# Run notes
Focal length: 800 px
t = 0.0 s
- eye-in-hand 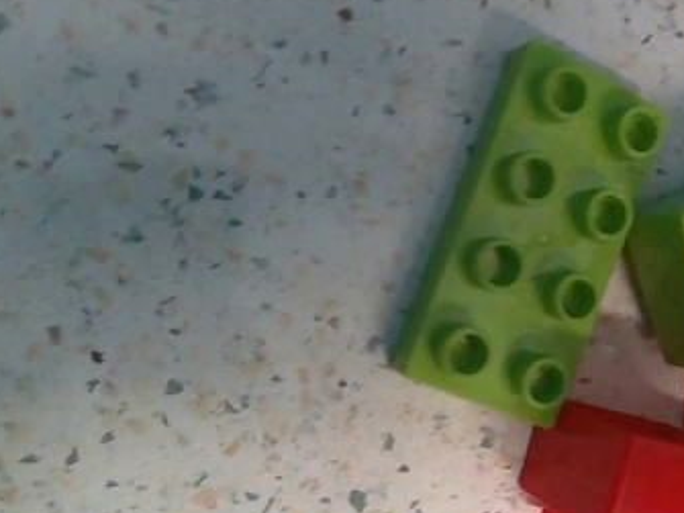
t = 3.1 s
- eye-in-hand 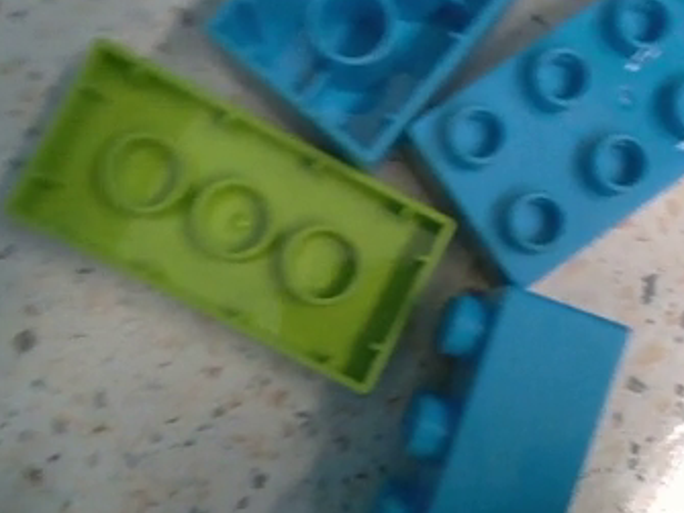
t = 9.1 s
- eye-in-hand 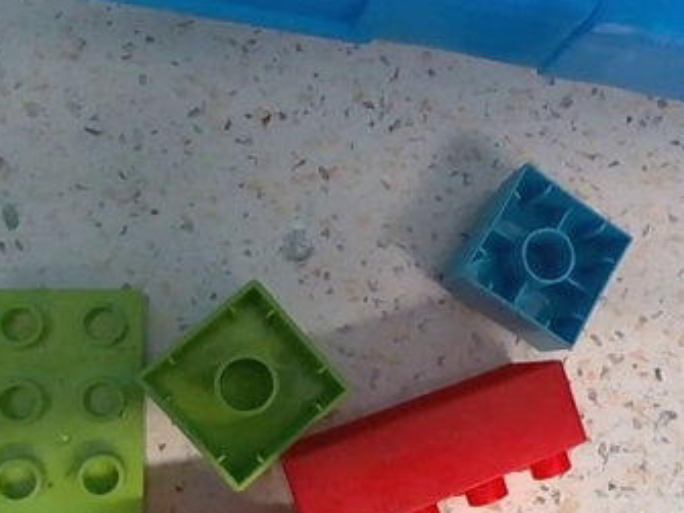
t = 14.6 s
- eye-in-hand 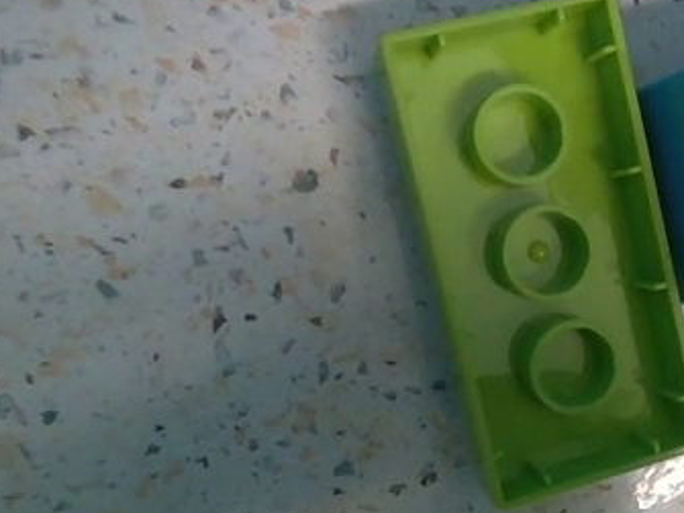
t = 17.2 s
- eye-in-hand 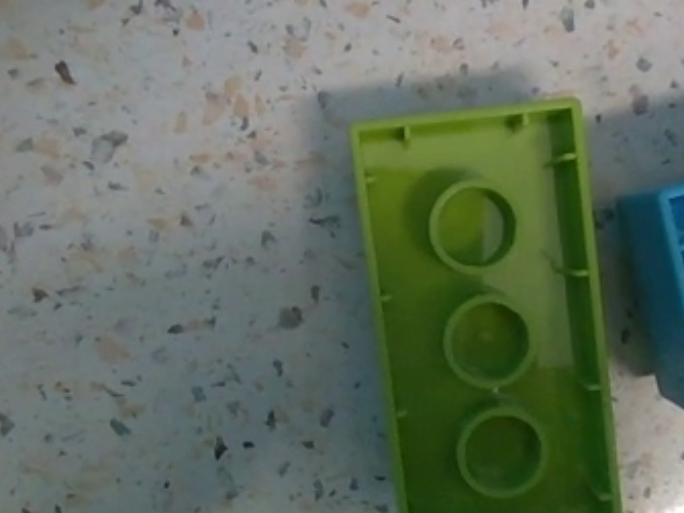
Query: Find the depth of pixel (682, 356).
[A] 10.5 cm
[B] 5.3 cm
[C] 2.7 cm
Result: A
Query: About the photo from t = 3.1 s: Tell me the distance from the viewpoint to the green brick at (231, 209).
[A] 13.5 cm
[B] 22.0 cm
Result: A
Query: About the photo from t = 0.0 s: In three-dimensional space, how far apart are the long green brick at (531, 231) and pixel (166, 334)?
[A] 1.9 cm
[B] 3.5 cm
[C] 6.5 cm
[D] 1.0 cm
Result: C
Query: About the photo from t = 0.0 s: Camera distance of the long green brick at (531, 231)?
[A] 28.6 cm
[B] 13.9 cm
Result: B
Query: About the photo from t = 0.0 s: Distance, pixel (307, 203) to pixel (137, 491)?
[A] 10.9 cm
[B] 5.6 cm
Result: B
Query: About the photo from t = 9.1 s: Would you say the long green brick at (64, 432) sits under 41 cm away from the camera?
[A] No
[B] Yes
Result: B
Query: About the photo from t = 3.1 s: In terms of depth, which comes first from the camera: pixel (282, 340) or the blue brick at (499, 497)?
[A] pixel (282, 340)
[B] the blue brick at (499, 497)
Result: B
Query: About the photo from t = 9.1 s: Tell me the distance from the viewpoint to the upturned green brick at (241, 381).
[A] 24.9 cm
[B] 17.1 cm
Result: B
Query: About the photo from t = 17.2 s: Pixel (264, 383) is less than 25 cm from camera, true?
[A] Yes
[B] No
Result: A
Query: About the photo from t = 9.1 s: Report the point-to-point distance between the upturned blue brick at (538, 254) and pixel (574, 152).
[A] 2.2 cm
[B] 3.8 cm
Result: B
